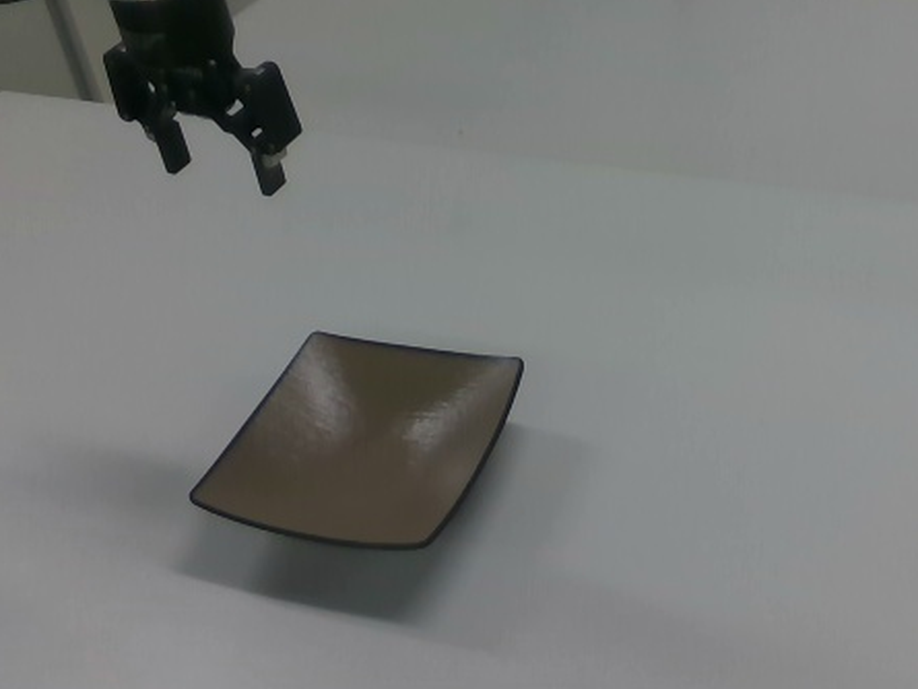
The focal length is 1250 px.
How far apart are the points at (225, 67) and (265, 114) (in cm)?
4.4
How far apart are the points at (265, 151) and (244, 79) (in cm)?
6.4
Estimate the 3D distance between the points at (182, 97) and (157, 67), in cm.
5.0
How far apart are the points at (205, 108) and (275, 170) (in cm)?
6.7
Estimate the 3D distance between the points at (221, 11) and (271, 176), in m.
0.125
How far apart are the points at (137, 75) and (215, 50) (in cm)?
9.5
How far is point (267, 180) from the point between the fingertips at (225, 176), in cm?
5.1
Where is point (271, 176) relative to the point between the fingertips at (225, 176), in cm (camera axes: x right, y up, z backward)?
4.2, -0.1, 3.8
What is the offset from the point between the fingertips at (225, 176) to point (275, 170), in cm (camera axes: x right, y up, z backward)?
4.5, 0.3, 3.9
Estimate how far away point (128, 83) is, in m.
0.920
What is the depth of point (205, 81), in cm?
87.2
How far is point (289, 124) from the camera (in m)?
0.886
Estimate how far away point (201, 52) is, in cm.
84.8
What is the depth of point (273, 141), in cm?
87.4
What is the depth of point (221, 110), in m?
0.878
